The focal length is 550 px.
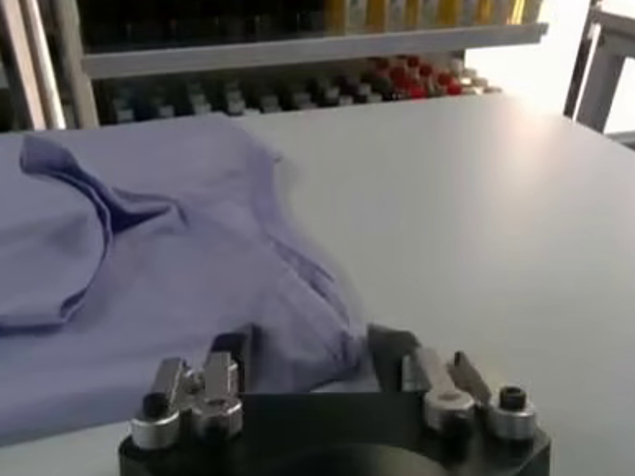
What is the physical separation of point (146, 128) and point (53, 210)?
0.145 meters

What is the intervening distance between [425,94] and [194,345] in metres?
0.973

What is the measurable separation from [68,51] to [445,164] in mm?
701

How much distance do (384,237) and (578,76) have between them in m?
0.928

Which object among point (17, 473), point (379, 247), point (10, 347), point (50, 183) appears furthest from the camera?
point (50, 183)

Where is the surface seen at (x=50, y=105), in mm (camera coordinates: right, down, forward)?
(-395, -195, 784)

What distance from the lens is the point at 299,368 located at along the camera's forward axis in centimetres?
23.9

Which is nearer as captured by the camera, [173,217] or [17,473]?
[17,473]

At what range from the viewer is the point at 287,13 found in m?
0.950

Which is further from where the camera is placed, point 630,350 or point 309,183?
point 309,183

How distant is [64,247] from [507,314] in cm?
22.6

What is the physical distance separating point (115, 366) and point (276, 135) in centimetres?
23.7

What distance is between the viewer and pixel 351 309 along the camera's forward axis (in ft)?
0.847

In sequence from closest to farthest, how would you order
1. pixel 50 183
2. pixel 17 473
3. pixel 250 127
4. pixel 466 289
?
pixel 17 473
pixel 466 289
pixel 50 183
pixel 250 127

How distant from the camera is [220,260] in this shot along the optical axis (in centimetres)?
28.3

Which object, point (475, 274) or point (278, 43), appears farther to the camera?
point (278, 43)

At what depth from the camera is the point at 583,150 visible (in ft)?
1.357

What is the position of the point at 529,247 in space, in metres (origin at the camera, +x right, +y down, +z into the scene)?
(0.117, 0.005, 0.305)

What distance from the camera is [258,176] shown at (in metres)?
0.356

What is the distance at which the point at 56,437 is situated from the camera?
7.66 inches

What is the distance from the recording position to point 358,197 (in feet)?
1.133

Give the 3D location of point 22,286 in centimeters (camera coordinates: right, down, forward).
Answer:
(-14.1, 2.3, 25.6)

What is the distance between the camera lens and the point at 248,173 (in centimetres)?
36.3
